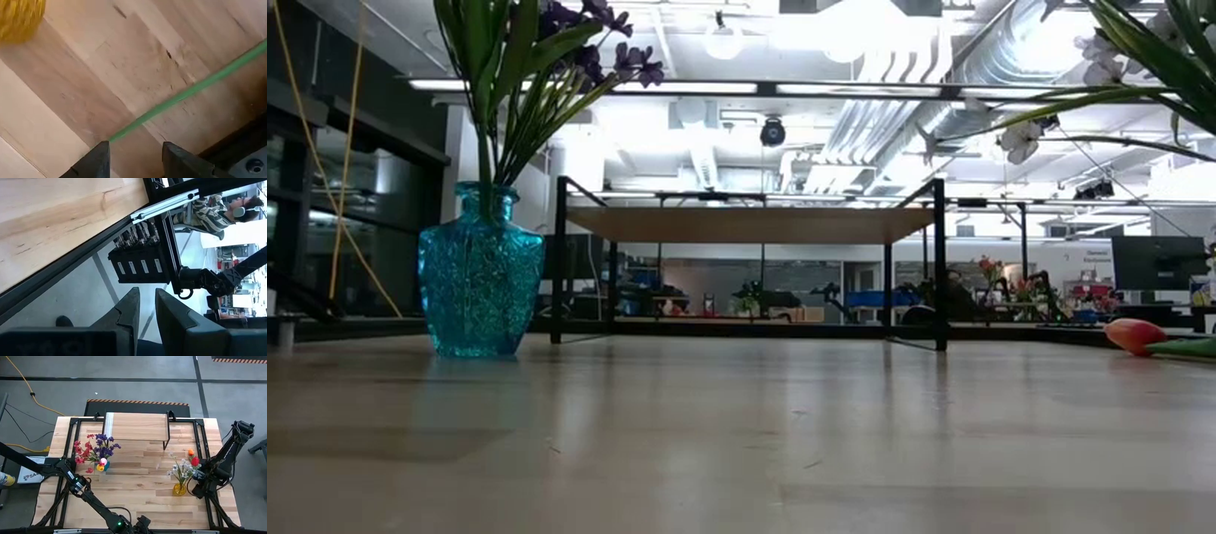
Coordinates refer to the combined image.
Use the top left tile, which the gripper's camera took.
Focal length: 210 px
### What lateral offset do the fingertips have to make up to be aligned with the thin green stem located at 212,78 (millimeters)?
right by 46 millimeters

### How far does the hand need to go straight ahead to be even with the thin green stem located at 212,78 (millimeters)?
32 millimeters

